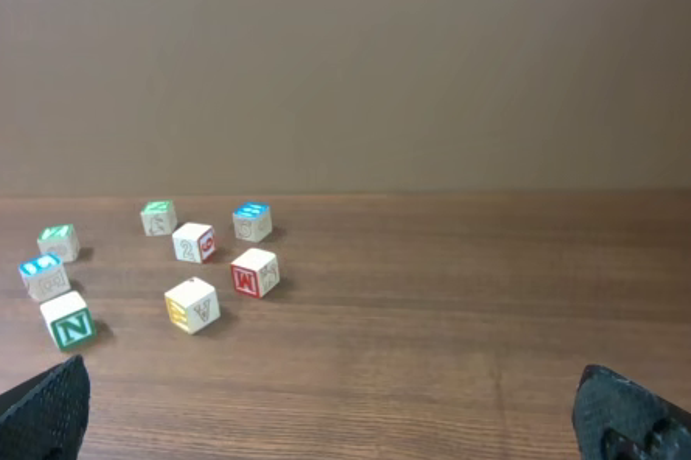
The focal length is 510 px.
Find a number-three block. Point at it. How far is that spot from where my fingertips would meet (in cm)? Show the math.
Where the fingertips would meet: at (331, 388), depth ≈ 9.5 cm
Number-three block: at (255, 266), depth ≈ 43.8 cm
Forward = object depth - fingertip depth = 43.8 - 9.5 = 34.3 cm
Right of the fingertips ≈ -6.7 cm
Down from the fingertips ≈ 2.0 cm
Distance = √(forward² + right² + down²) = √(34.3² + (-6.7)² + 2.0²) = 35.0 cm
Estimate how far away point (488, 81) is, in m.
0.569
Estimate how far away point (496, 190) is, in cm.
62.4
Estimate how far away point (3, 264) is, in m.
0.531
